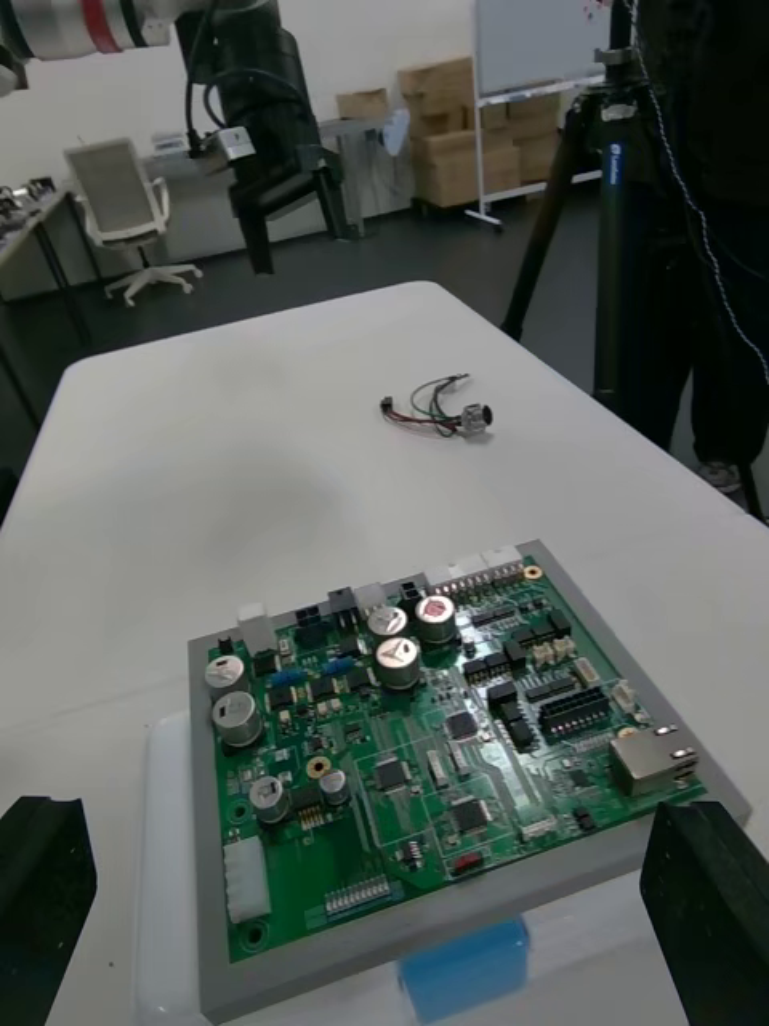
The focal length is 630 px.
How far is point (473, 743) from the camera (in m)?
0.25
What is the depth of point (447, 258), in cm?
404.5
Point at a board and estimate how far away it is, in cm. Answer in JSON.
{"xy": [431, 786], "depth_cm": 23.5}
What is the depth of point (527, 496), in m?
0.62
